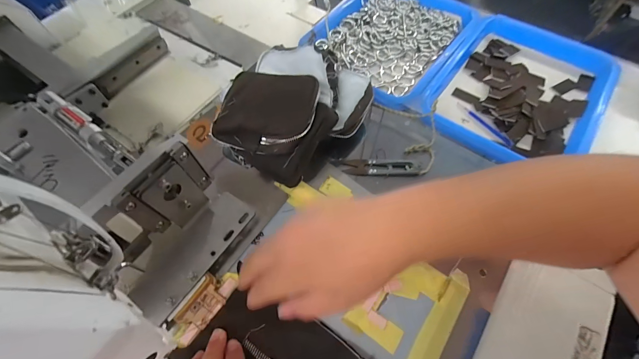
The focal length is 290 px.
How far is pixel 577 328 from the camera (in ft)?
1.013

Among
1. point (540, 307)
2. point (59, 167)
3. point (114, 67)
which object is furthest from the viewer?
point (114, 67)

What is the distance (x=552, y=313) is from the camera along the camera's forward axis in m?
0.315

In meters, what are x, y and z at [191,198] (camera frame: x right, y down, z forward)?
(-0.143, 0.021, 0.319)

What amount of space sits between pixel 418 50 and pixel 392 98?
136mm

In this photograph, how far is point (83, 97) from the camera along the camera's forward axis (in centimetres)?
37.4

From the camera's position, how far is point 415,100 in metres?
0.432

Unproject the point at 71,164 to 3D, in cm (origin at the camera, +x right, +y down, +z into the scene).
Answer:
(-24.3, -1.5, 28.1)

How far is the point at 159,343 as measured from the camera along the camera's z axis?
191mm

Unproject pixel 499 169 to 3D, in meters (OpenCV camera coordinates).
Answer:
(0.172, -0.009, 0.277)

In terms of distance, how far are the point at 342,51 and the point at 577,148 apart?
1.222ft

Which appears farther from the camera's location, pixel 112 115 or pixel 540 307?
pixel 112 115

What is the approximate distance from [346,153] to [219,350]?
0.290 meters

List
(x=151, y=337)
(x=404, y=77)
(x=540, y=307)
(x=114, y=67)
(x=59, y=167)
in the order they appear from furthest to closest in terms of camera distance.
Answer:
(x=404, y=77) → (x=114, y=67) → (x=540, y=307) → (x=59, y=167) → (x=151, y=337)

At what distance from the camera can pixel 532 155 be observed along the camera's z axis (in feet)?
1.344

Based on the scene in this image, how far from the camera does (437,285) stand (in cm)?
31.2

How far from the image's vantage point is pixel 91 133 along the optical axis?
0.293 m

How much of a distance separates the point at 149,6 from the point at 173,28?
94 mm

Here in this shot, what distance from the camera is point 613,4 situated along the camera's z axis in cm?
150.0

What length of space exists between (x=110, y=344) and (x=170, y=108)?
1.257ft

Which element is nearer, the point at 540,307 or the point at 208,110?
the point at 540,307

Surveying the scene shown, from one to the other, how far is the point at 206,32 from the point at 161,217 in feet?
1.321

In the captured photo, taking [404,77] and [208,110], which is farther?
[404,77]
